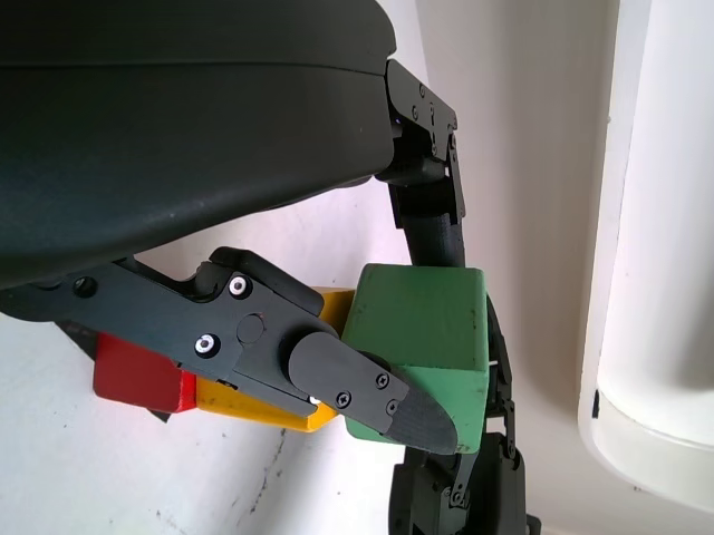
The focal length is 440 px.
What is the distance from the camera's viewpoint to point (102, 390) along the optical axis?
15.1cm

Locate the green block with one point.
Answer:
(418, 340)

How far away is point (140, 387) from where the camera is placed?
0.146 m

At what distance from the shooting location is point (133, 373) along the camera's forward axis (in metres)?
0.147
